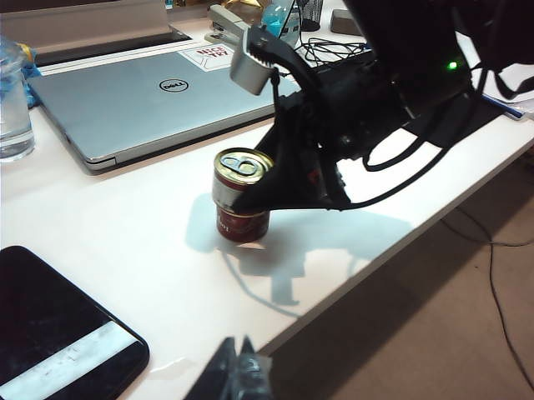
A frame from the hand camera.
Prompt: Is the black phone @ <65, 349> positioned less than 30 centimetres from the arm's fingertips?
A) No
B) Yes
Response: B

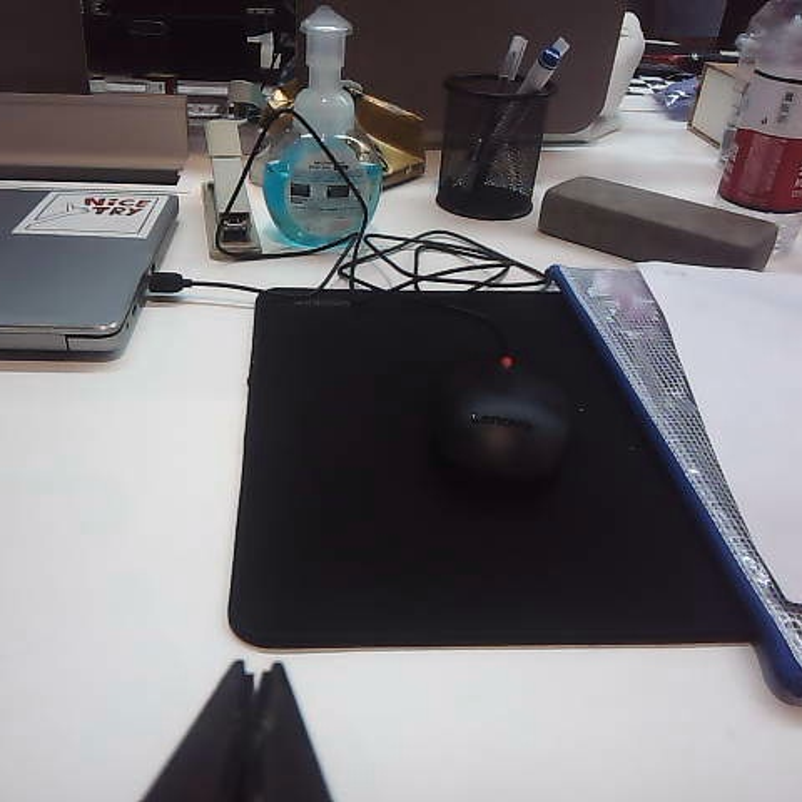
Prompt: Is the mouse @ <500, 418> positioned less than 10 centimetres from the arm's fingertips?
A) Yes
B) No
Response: B

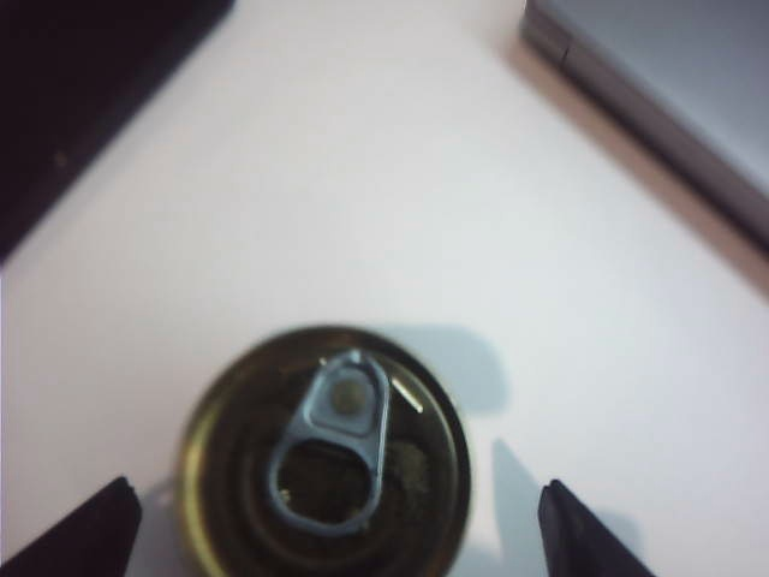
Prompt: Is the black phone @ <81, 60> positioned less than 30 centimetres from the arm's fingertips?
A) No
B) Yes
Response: B

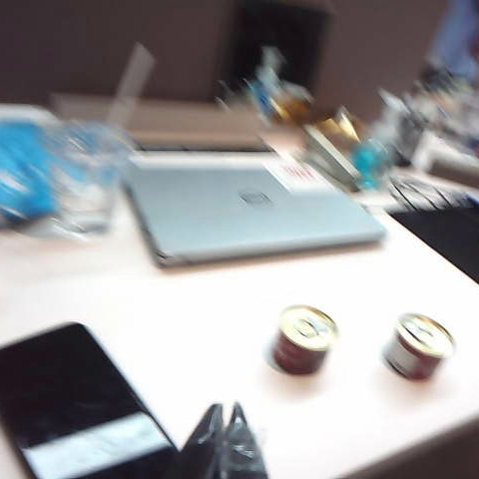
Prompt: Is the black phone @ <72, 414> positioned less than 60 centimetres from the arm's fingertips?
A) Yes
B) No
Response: A

